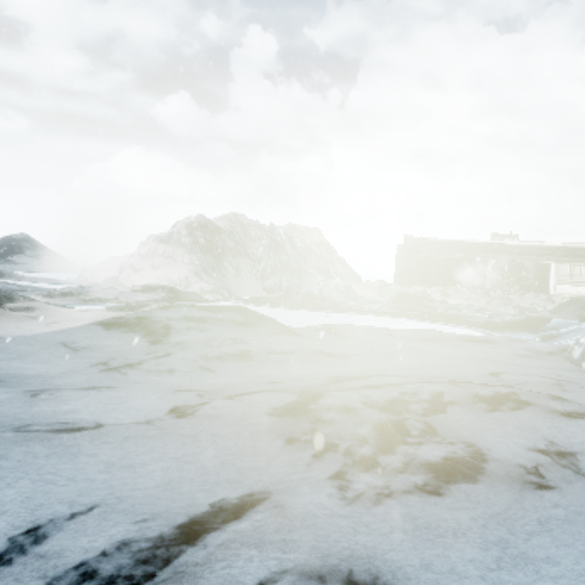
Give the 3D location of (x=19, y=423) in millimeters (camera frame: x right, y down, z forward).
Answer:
(-2590, 1225, 6135)

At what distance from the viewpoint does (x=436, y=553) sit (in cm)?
341

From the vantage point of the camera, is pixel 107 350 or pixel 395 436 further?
pixel 107 350

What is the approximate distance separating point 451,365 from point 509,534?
793 cm

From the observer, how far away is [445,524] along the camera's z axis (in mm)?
3746

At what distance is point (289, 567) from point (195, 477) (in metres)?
1.73

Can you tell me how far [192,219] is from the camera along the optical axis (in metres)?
37.5

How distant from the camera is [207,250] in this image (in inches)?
1443

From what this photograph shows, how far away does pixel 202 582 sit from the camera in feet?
10.3

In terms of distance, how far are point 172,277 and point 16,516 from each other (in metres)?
29.6

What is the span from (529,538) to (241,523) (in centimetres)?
189

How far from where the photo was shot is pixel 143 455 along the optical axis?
5.38 m

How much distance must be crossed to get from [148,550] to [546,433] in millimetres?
3841

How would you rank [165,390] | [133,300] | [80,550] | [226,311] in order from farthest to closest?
[133,300]
[226,311]
[165,390]
[80,550]

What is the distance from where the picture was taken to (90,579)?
3325 millimetres

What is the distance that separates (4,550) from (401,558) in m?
2.34

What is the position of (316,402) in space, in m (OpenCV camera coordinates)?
(0.33, 1.22, 6.43)

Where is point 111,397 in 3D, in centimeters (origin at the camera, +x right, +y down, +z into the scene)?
(-210, 122, 731)

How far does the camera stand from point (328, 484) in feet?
14.2

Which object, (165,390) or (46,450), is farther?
(165,390)

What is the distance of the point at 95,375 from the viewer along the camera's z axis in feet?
29.7

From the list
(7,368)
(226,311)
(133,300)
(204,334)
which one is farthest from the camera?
(133,300)

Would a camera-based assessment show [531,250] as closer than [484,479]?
No
